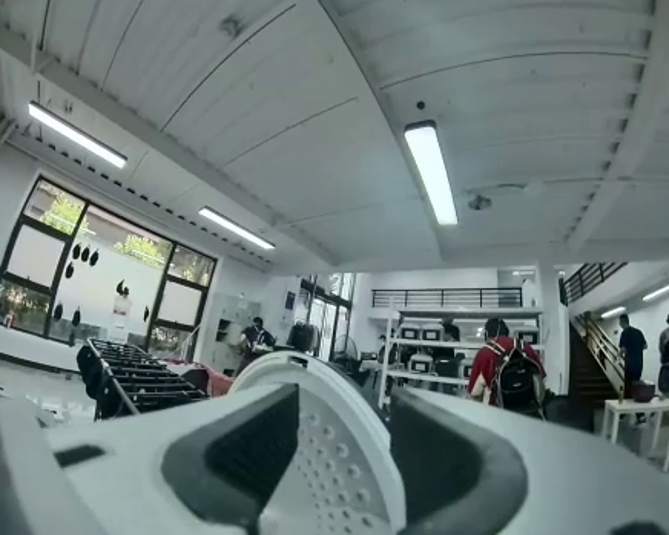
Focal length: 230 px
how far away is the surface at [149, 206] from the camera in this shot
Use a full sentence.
Measured from the camera, the surface at [149, 206] is 3.25 m away.

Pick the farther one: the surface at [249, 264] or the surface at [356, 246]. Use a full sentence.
Between the surface at [249, 264] and the surface at [356, 246], the object deeper in the scene is the surface at [249, 264].

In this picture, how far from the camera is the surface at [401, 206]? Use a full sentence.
Relative to the camera, the surface at [401, 206] sits at a depth of 2.53 m.

